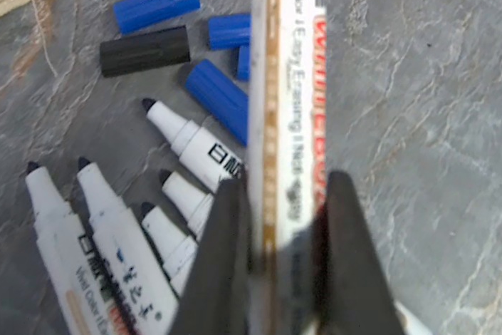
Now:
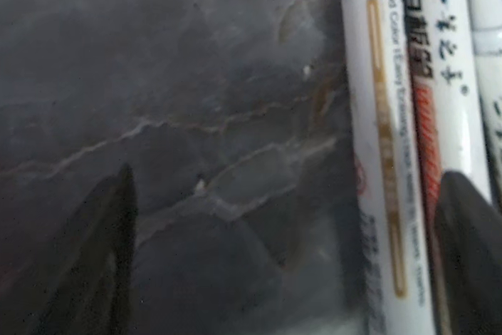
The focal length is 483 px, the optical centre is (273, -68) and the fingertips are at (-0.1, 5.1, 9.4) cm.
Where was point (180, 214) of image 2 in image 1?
out of view
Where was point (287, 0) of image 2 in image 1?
[30, 327]
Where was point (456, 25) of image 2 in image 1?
[137, 270]
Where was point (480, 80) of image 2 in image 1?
[178, 297]
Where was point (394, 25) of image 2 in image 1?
[91, 301]
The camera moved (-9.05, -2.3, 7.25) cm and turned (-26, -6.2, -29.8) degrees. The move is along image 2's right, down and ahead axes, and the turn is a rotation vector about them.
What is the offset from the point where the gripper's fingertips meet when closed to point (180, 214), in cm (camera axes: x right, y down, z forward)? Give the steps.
In image 1: out of view, so can't triangulate
Depth by eye ≈ 10.8 cm
Right of the camera ≈ -2.1 cm
Down from the camera ≈ 5.9 cm
From the fingertips = (right, down, depth) − fingertips = (-2.1, 5.9, 10.8) − (-0.1, 5.1, 9.4) = (-2.0, 0.8, 1.4) cm
Is that point where the fingertips would close? maybe
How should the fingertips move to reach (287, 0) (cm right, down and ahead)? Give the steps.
In image 1: (30, 327)
Lens distortion: small
With the camera's turn undone = (30, 327) rotated by (26, 6.2, 29.8) degrees = (44, -73)
Parallax in x = 44 − 287 = -243 px
Pixels from centre = 44 − 273 = -229 px
Depth = (focal length × move right − pixels from centre × move ahead) ÷ parallax = (483 × (-9.05) − (-229) × 7.25) ÷ (-243) = (-4371.15 − (-1660.25)) ÷ (-243) = -2710.9 ÷ (-243) = 11.2 cm
Right of the camera = (x − centre x) × depth ÷ focal length = (287 − 273) × 11.2 ÷ 483 = 0.3 cm
Down from the camera = (y − centre y) × depth ÷ focal length = (0 − (-68)) × 11.2 ÷ 483 = 1.6 cm
From the fingertips = (right, down, depth) − fingertips = (0.3, 1.6, 11.2) − (-0.1, 5.1, 9.4) = (0.4, -3.5, 1.8) cm
Is that point where the fingertips would close? no
